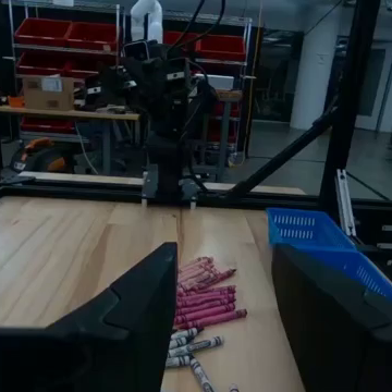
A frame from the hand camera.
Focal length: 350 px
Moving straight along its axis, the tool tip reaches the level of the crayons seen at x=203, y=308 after 27.2 centimetres.
